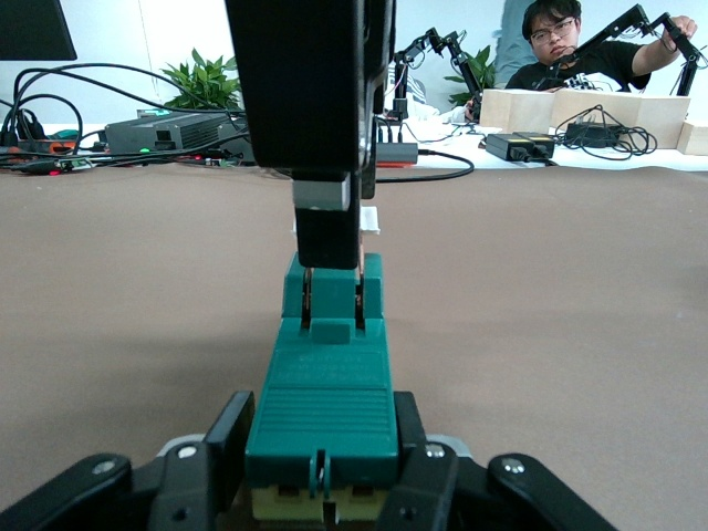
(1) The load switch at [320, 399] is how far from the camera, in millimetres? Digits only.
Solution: 135
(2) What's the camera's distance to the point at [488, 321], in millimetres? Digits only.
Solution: 235
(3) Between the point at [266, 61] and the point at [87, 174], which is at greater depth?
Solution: point at [87, 174]
